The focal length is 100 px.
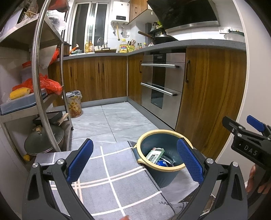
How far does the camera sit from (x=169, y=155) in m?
0.556

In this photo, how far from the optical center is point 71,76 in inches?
47.82

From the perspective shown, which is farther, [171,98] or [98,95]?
[98,95]

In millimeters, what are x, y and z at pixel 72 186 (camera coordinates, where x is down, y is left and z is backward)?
(265, 216, -245)

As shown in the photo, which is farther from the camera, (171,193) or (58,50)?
(58,50)

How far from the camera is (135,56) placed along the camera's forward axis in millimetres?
1235

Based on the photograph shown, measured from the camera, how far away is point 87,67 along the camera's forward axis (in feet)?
4.148

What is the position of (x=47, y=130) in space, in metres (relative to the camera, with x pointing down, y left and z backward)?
(0.091, 0.399, -0.347)

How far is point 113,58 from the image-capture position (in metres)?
1.375

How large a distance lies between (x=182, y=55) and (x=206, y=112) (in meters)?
0.410

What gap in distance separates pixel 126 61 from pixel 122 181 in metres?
1.535

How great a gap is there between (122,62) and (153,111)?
0.907 m

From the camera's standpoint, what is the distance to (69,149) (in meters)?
0.693

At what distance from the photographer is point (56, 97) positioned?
513mm

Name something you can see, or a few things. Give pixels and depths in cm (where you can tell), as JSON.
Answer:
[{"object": "grey grid-patterned mat", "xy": [115, 183], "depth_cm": 29.2}, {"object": "floral lined bin", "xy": [73, 105], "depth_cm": 112.0}, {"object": "steel oven", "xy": [161, 85], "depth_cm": 87.9}, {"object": "metal shelf rack", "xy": [39, 88]}]

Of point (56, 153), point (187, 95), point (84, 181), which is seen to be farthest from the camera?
point (187, 95)

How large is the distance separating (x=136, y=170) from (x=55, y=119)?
0.722 meters

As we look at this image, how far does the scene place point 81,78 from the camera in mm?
1293
